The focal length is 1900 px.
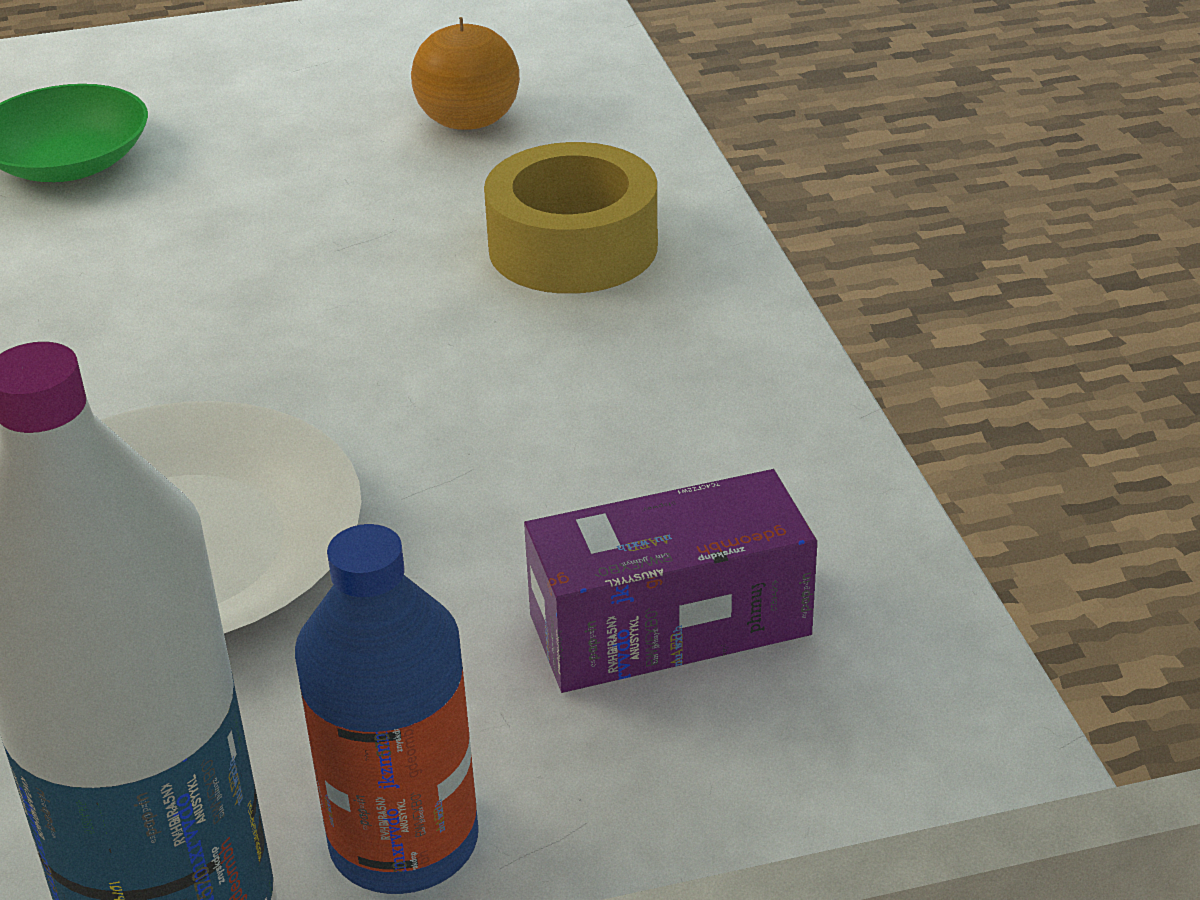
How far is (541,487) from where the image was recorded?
1066mm

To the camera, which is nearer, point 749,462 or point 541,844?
point 541,844

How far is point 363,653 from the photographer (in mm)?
767

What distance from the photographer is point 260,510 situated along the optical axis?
1.05m

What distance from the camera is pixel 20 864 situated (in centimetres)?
86.2

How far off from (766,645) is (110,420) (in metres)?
0.40

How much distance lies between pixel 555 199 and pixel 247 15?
0.42 metres

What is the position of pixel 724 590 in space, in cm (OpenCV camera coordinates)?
(6.1, 6.9, 92.8)

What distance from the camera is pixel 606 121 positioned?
140.2cm

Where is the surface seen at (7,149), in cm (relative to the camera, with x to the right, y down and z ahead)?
(-42.8, -21.7, 137.3)

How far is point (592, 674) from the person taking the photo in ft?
3.07

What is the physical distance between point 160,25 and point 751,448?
729 millimetres

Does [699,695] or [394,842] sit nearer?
[394,842]

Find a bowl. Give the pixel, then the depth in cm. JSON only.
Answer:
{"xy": [68, 131], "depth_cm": 140.1}

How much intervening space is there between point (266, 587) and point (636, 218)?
366 millimetres

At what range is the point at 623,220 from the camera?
1201 millimetres

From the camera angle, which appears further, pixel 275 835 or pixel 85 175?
pixel 85 175

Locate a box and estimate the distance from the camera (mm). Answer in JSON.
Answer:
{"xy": [670, 579], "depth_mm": 913}

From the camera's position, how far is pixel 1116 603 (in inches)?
88.44
